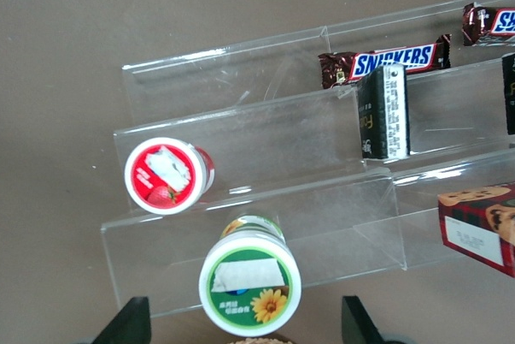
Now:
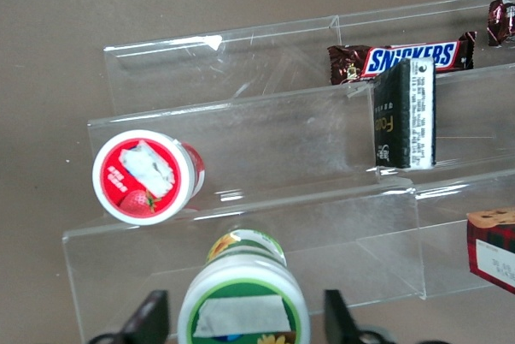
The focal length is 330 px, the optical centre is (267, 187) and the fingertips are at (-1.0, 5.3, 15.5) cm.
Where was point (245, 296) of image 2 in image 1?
[249, 260]
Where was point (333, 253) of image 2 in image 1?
[325, 233]
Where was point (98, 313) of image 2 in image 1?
[133, 290]
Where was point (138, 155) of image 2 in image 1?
[160, 158]
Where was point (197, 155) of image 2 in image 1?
[207, 156]
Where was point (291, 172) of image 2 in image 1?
[289, 167]
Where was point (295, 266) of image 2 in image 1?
[294, 245]
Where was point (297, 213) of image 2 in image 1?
[293, 200]
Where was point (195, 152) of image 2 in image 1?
[205, 154]
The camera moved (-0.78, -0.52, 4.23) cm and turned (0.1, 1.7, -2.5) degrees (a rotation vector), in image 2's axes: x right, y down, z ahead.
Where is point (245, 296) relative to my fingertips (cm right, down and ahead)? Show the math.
Match in image 1: (249, 260)
Lens distortion: small
With the camera's turn undone = (249, 260) rotated by (-0.1, -1.7, 2.5) degrees = (236, 260)
Shift in y = 260 − 296 = -36 px
Pixels from centre = 260 − 187 = 73 px
Depth = (focal length × move down − pixels from centre × move ahead) / shift = (330 × (-0.52) − 73 × 4.23) / (-36) = (-171.6 − 308.79) / (-36) = -480.39 / (-36) = 13.3 cm
Right of the camera = (x − centre x) × depth / focal length = (245 − 267) × 13.3 / 330 = -0.9 cm
Down from the camera = (y − centre y) × depth / focal length = (296 − 187) × 13.3 / 330 = 4.4 cm
From the fingertips = (right, down, depth) − fingertips = (-0.9, 4.4, 13.3) − (-1.0, 5.3, 15.5) = (0.1, -0.9, -2.2) cm
If I closed now, would that point be between the fingertips? maybe
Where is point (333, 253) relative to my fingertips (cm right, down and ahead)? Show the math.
Match in image 1: (325, 233)
Lens distortion: small
With the camera's turn undone = (325, 233) rotated by (-0.1, -1.7, 2.5) degrees = (313, 236)
Shift in x = 313 − 333 = -20 px
Pixels from centre = 313 − 267 = 46 px
Depth = (focal length × move right − pixels from centre × move ahead) / shift = (330 × (-0.78) − 46 × 4.23) / (-20) = (-257.4 − 194.58) / (-20) = -451.98 / (-20) = 22.6 cm
Right of the camera = (x − centre x) × depth / focal length = (333 − 267) × 22.6 / 330 = 4.5 cm
Down from the camera = (y − centre y) × depth / focal length = (253 − 187) × 22.6 / 330 = 4.5 cm
From the fingertips = (right, down, depth) − fingertips = (4.5, 4.5, 22.6) − (-1.0, 5.3, 15.5) = (5.5, -0.8, 7.1) cm
If I closed now, would that point be between the fingertips? no
